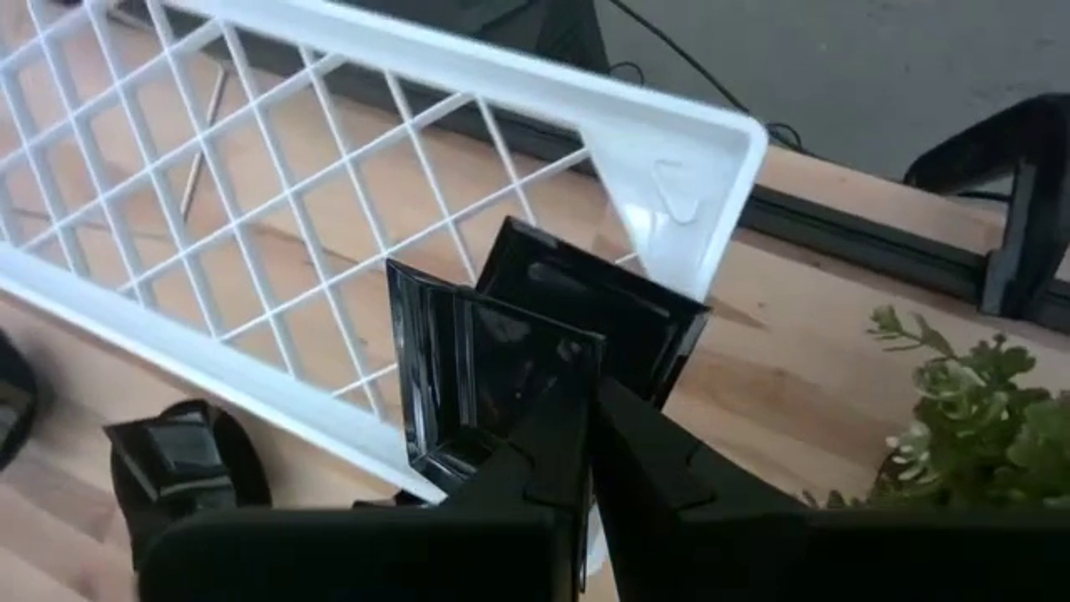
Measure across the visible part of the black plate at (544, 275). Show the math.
True span: about 6.3 cm
Opposite edges: (489, 260), (686, 359)
Span in pixels = sqrt((686 - 489)^2 + (359 - 260)^2) = 220 px
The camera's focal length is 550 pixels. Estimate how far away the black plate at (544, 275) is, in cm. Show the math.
Depth = focal length * true span / span in pixels = 550 * 6.3 / 220 = 15.8 cm
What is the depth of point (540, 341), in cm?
12.1
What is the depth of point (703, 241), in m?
0.16
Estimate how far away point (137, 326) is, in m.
0.21
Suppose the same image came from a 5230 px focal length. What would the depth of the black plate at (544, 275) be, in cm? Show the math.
Depth = focal length * true span / span in pixels = 5230 * 6.3 / 220 = 149.8 cm
